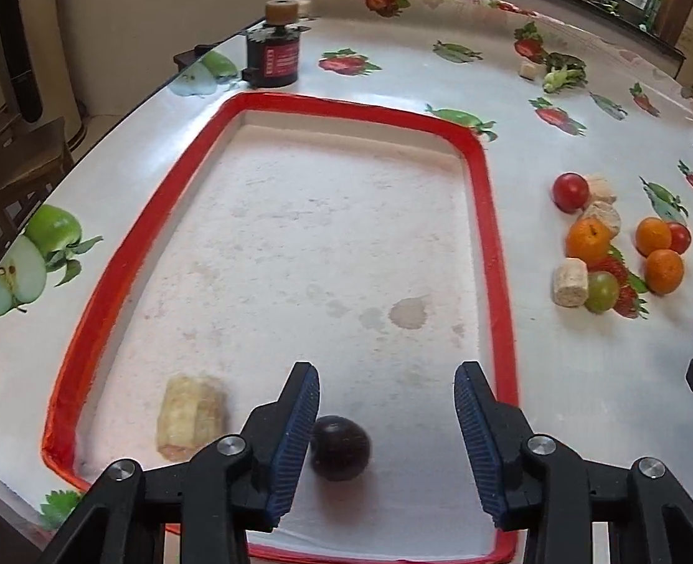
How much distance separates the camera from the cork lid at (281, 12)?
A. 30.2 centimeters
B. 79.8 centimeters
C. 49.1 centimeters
A
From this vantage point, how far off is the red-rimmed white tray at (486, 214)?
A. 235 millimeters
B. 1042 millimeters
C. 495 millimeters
A
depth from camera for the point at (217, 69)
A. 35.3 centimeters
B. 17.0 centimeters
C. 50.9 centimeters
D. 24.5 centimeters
A
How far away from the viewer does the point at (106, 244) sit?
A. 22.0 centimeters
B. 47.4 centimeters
A
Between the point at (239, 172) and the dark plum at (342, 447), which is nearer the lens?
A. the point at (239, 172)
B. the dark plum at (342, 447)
B
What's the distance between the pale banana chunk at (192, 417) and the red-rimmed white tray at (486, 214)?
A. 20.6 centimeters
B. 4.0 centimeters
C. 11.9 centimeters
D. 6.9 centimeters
A
